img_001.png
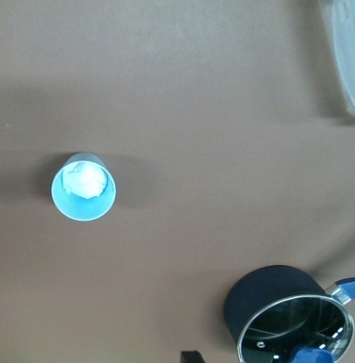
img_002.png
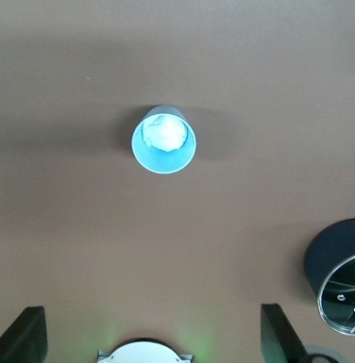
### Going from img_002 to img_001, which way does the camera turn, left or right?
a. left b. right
b

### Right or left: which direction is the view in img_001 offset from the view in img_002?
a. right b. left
a

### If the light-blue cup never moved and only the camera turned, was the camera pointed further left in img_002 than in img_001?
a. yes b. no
a

